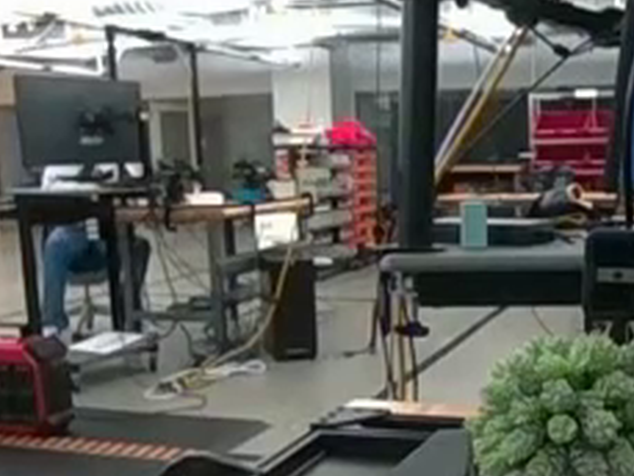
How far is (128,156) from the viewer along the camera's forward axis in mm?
4646

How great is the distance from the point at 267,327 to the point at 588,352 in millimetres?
3693

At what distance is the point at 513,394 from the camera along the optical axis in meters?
0.603

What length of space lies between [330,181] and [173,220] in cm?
93.6

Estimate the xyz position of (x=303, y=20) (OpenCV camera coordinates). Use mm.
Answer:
(-53, -1244, 5397)

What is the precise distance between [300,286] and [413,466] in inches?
166.38

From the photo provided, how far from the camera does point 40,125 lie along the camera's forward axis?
15.013 feet

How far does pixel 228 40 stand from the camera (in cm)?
546.1

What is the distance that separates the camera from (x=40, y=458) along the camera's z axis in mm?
3171

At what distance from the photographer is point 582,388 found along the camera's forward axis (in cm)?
58.5

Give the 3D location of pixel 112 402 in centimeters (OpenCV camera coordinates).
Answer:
(-78.0, 65.0, 367.8)

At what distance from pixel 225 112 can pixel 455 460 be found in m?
5.475

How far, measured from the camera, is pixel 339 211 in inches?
195.68

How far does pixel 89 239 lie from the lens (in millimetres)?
4488

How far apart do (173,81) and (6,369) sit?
232.1cm

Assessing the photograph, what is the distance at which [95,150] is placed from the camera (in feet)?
15.157

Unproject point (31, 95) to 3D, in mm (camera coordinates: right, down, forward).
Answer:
(-1294, -653, 4585)
